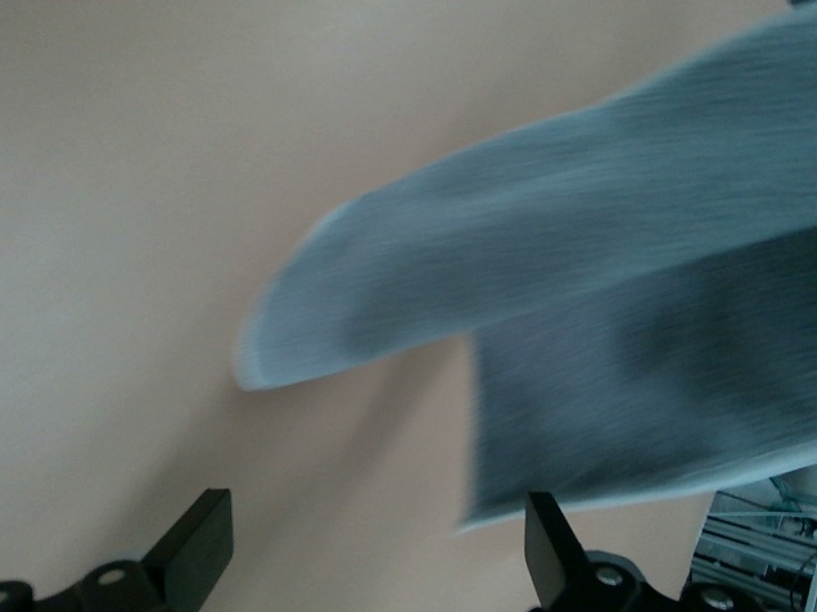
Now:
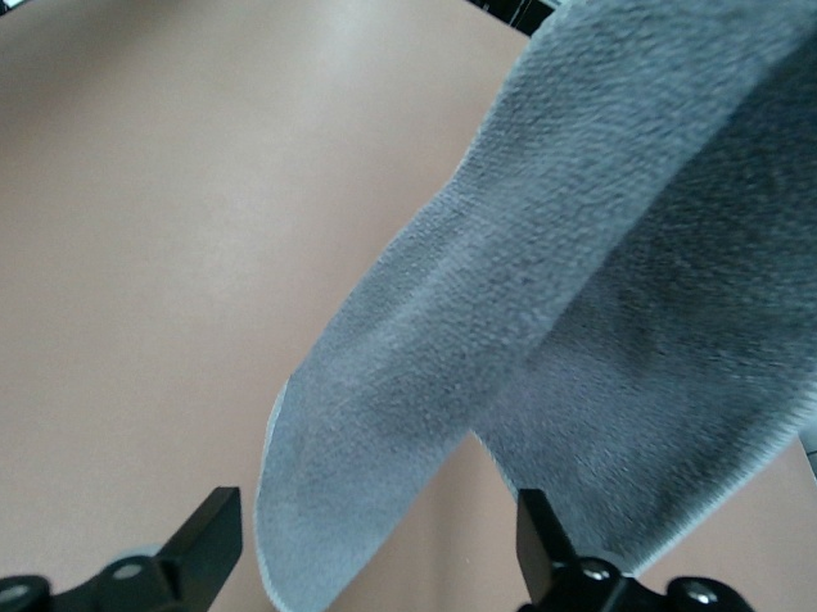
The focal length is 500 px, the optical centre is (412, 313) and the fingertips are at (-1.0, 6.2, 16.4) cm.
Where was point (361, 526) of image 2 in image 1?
[338, 344]
